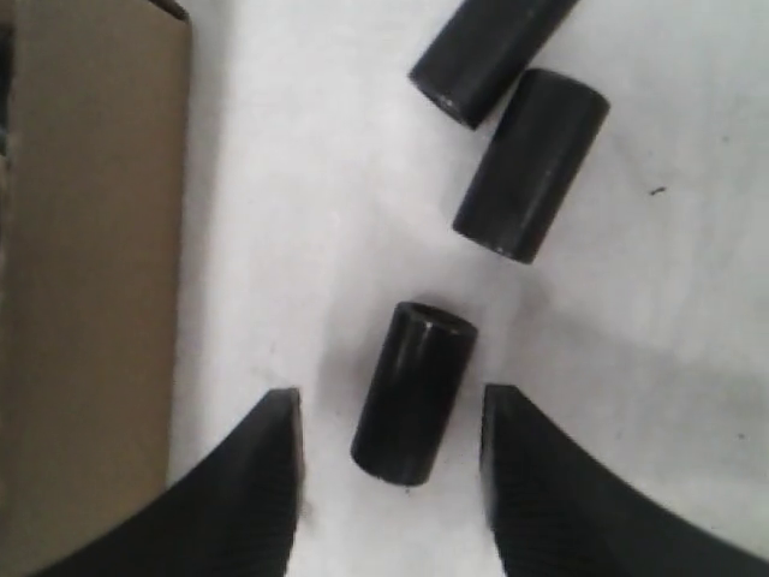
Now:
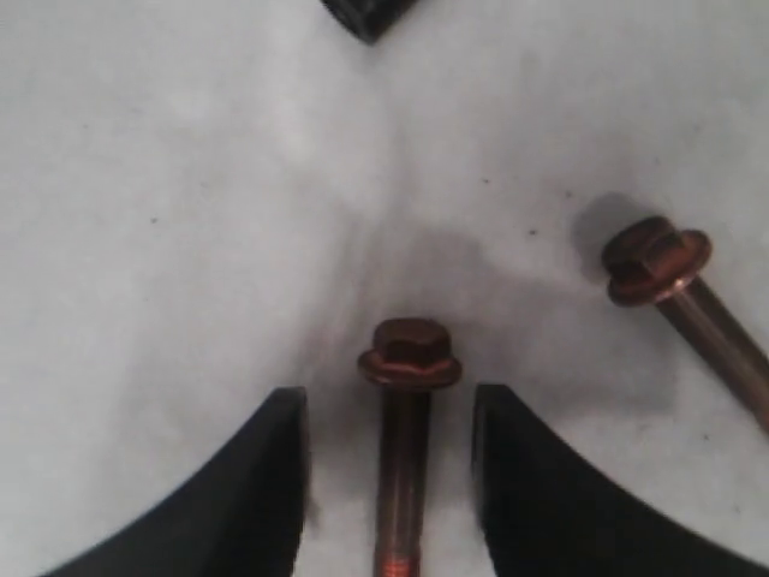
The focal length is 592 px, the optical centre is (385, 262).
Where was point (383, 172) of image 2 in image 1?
[652, 448]
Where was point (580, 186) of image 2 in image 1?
out of view
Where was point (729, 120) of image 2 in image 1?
out of view
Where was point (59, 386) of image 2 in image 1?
out of view
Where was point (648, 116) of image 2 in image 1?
out of view
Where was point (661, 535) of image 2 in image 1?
on the gripper
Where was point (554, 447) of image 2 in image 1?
on the gripper
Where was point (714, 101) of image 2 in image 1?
out of view
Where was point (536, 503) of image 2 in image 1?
on the gripper
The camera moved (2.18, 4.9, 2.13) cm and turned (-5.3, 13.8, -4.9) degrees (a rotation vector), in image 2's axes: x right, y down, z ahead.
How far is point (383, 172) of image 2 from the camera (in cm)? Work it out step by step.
Match in image 1: (652, 448)
Lens distortion: small
Without the rotation = (652, 448) rotated by (5.3, -13.8, 4.9) degrees = (478, 393)
Disparity in y = 393 − 172 = 221 px
Pixels from centre = 393 − 262 = 131 px
Depth = (focal length × move down − pixels from centre × move ahead) / disparity = (592 × 4.9 − 131 × 2.13) / 221 = (2900.8 − 279.03) / 221 = 2621.77 / 221 = 11.9 cm
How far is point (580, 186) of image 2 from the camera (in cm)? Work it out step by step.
Match in image 1: out of view, so can't triangulate
Depth ≈ 12.1 cm
